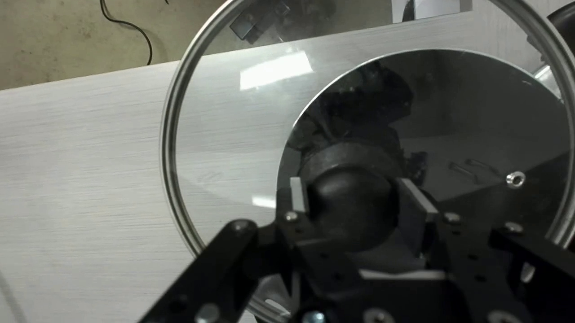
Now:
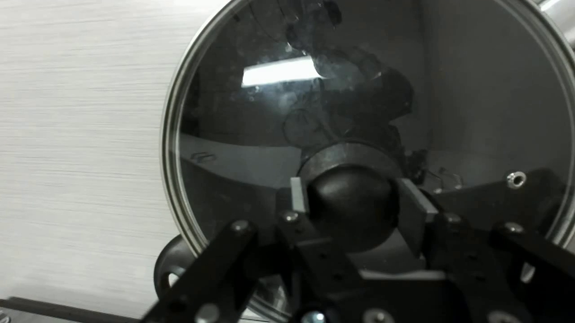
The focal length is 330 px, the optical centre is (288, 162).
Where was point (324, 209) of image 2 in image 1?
moved
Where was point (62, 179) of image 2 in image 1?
[143, 233]
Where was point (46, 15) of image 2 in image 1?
[137, 98]
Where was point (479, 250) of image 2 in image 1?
on the gripper
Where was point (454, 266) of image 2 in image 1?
on the gripper
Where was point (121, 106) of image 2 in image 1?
[200, 165]
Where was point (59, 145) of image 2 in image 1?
[143, 202]
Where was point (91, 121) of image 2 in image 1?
hidden
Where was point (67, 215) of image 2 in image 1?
[146, 264]
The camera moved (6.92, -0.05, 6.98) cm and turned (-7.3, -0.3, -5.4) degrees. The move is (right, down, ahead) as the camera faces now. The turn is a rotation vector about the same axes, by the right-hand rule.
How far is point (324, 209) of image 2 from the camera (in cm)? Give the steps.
In image 1: it moved, so can't triangulate
Depth by eye ≈ 16.0 cm
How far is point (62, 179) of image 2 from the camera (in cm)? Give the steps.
In image 1: (143, 233)
Lens distortion: small
Corrected for the turn = (143, 233) rotated by (7.3, 0.3, 5.4) degrees = (143, 176)
Disparity in x = 143 − 62 = 81 px
Pixels from centre = 143 − 288 = -145 px
Depth = (focal length × move right − pixels from centre × move ahead) ÷ disparity = (330 × 6.92 − (-145) × 6.98) ÷ 81 = (2283.6 − (-1012.1)) ÷ 81 = 3295.7 ÷ 81 = 40.7 cm
